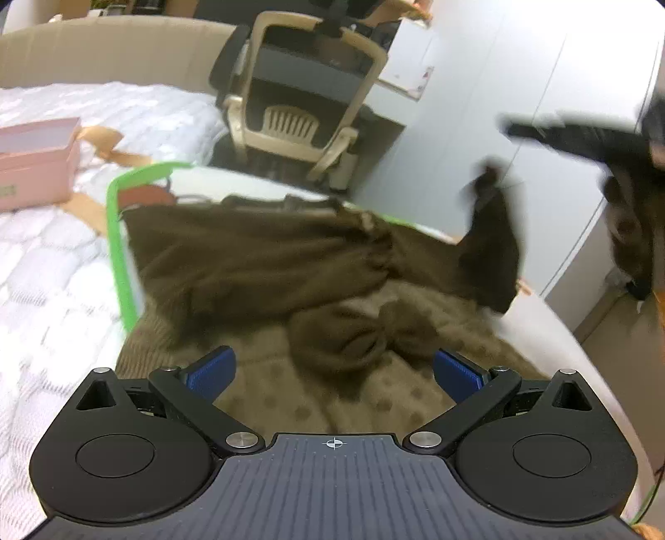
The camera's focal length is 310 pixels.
Camera distance of the point at 539,243? A rough figure will do. -> approx. 771 millimeters
Range to the brown garment at pixel 257,257? A rough figure will do. -> approx. 249 millimeters
Which would the camera see as farther away: the point at 290,437 or the point at 412,90? -> the point at 412,90
